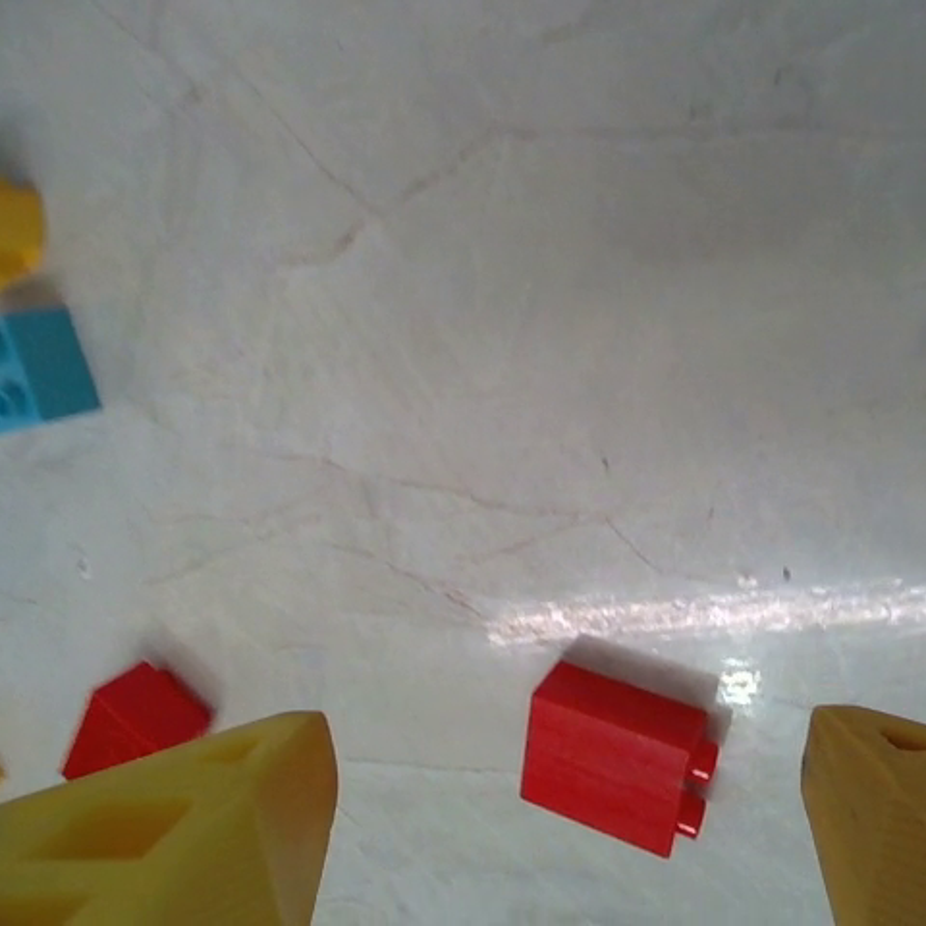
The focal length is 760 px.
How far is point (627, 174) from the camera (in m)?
0.148
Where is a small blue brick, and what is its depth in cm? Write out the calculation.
Location: (20, 371)
Opposite edges: (4, 317), (33, 425)
Apparent span = sqrt((33 - 4)**2 + (425 - 317)**2) = 112 px
True span ~ 3.0 cm
Depth = focal length * true span / apparent span = 760 * 3.0 / 112 = 20.4 cm
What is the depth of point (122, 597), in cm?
25.0
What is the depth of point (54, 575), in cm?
26.3
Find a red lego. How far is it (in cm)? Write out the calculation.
Location: (622, 761)
Opposite edges: (529, 729), (700, 789)
Apparent span = sqrt((700 - 529)**2 + (789 - 729)**2) = 181 px
True span ~ 4.4 cm
Depth = focal length * true span / apparent span = 760 * 4.4 / 181 = 18.5 cm
